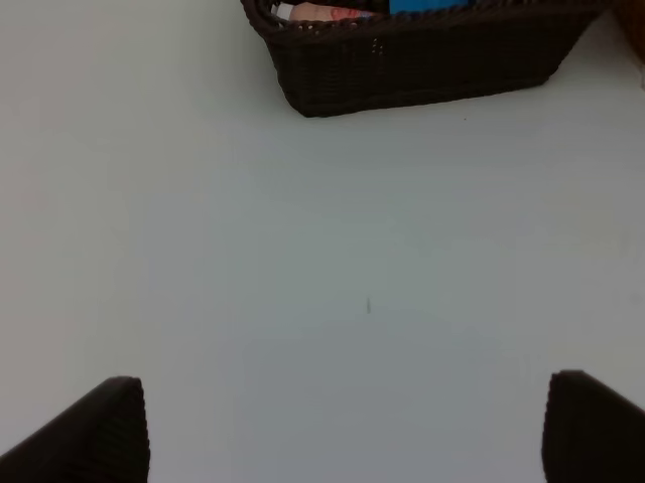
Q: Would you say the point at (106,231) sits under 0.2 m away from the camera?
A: No
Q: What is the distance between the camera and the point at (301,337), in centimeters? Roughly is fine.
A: 33 cm
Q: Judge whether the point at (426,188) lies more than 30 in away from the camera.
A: No
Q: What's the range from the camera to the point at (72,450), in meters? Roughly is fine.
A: 0.09 m
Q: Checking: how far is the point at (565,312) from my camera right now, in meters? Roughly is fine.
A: 0.34 m
